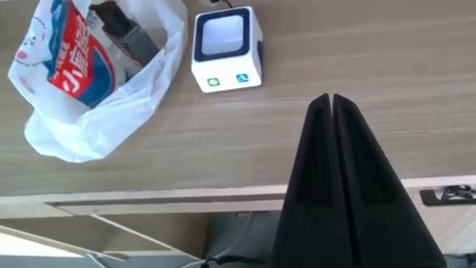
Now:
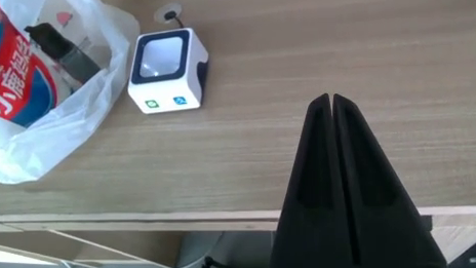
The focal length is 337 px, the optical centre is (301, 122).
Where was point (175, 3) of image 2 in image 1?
out of view
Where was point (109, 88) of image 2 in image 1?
[170, 67]
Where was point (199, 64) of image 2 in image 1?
[258, 42]
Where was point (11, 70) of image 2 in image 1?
[77, 48]
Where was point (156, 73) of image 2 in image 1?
[219, 50]
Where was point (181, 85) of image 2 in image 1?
[245, 62]
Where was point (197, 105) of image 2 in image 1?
[259, 82]
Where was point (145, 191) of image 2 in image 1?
[216, 166]
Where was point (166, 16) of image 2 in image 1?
out of view
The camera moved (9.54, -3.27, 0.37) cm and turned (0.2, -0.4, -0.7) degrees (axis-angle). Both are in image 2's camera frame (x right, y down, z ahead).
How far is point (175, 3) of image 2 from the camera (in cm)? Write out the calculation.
Same point in image 1: out of view, so can't triangulate
Depth by eye ~ 66.6 cm
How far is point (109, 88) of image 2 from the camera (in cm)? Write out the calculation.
Same point in image 1: (170, 67)
Lens distortion: small
Without the rotation = (170, 67) rotated by (-0.2, 0.4, 0.7) degrees = (173, 67)
Parallax in x = 173 - 109 = 64 px
Pixels from centre = 173 - 301 = -128 px
Depth = (focal length * move right - pixels from centre * move ahead) / parallax = (337 * 9.54 - (-128) * 0.37) / 64 = (3214.98 - (-47.36)) / 64 = 3262.34 / 64 = 51.0 cm
